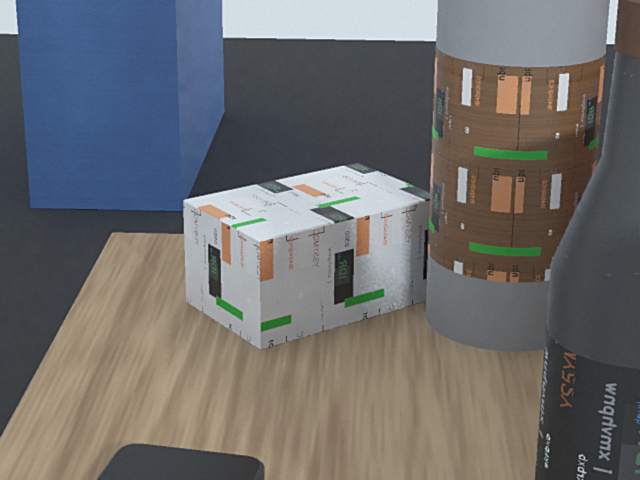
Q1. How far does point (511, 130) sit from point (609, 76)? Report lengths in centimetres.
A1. 389.8

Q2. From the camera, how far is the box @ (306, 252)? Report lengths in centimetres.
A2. 71.3

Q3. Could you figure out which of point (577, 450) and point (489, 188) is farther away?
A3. point (489, 188)

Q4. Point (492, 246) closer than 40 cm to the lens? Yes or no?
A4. No

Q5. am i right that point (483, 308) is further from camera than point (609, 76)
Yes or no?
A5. No

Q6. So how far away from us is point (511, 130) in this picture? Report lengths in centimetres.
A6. 67.3

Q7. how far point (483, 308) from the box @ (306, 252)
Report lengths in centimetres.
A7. 9.8

